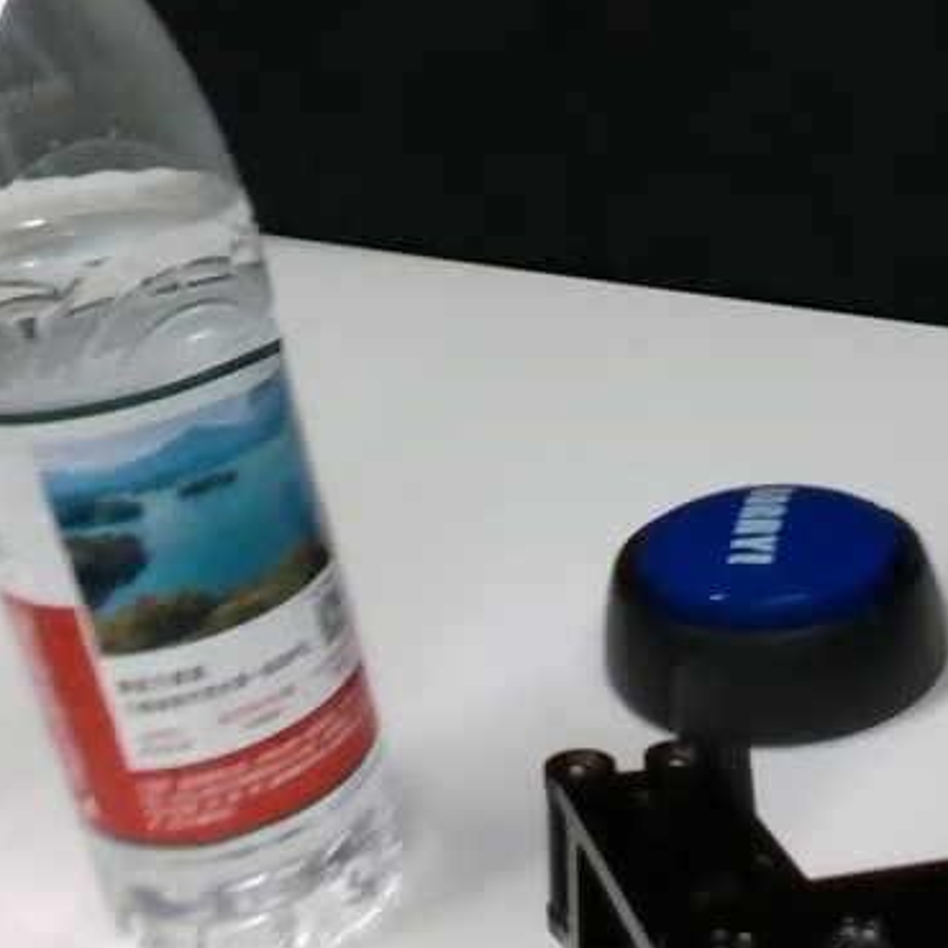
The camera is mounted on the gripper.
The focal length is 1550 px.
(1) need width of the button @ (775, 580)
Solution: 8.3 cm
(2) Depth of the bottle @ (124, 493) from the viewer?
Solution: 26.4 cm
(3) Roughly how far is the bottle @ (124, 493) from the button @ (775, 580) in the actual scene?
Solution: 15.5 cm
(4) Distance of the button @ (775, 580) from the lens?
Solution: 36.3 cm
